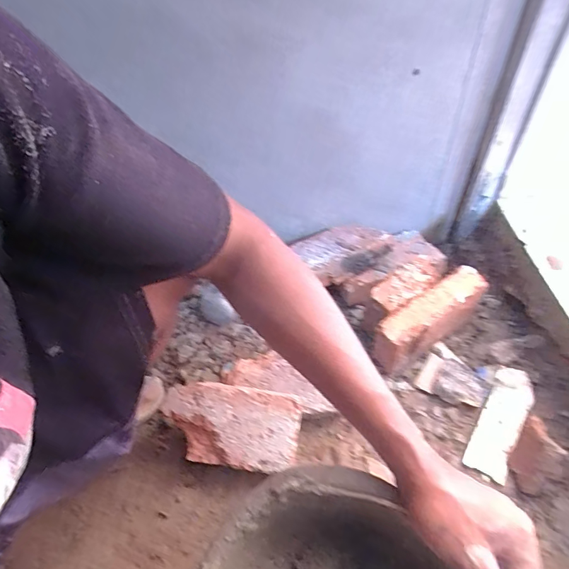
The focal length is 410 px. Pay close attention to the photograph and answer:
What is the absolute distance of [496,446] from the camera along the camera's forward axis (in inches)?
23.01

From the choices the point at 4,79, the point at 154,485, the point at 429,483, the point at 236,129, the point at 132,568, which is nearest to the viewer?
the point at 4,79

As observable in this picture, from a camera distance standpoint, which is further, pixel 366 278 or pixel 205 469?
pixel 366 278

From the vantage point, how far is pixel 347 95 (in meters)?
0.602

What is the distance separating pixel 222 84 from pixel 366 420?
50.5 cm

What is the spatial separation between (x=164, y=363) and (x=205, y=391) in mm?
192

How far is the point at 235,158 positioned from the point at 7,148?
1.691 ft

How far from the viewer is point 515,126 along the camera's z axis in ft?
2.024

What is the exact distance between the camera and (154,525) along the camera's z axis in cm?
53.6

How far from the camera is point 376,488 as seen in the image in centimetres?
35.3

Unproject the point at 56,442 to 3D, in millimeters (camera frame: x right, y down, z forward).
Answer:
(-208, 144, 370)

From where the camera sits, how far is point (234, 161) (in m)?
0.684

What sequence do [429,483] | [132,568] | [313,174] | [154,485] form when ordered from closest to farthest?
[429,483]
[132,568]
[154,485]
[313,174]

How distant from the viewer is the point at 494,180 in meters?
0.691

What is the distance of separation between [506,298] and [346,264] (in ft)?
0.943

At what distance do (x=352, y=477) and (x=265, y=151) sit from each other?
0.509 metres

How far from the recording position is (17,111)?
0.186 m

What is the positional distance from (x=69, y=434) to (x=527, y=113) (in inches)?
28.28

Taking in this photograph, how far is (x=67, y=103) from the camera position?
0.209m

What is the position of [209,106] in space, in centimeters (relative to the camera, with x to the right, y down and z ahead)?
(-11.5, -27.1, 62.0)

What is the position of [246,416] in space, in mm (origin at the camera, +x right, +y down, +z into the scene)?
(-50, 176, 541)

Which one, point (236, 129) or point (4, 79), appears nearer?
point (4, 79)

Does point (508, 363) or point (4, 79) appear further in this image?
point (508, 363)
